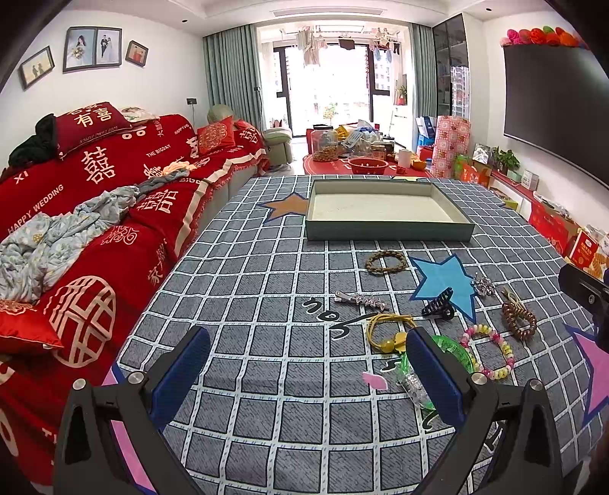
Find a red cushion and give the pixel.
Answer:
[93,124]

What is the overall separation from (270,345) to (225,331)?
0.184ft

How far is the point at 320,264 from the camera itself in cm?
32.3

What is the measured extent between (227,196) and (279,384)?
1590 mm

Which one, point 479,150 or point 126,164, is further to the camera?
point 479,150

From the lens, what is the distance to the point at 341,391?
0.177 metres

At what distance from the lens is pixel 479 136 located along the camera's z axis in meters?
1.967

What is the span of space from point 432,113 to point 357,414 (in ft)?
12.752

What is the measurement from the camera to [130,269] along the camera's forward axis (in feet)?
2.140

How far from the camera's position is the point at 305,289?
28.4cm

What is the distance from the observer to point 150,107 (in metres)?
1.581

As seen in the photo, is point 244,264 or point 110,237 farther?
point 110,237

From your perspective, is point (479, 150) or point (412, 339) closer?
point (412, 339)

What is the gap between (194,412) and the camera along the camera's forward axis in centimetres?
16.0

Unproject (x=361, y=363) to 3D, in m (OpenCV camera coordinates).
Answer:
(0.050, 0.095, 0.199)

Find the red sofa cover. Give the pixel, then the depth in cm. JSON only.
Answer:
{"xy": [141, 232], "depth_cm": 75.5}

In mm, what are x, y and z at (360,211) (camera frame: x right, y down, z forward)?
(103, -94, 439)

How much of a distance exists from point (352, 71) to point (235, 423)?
5.175 meters

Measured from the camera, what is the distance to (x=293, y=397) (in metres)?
0.175
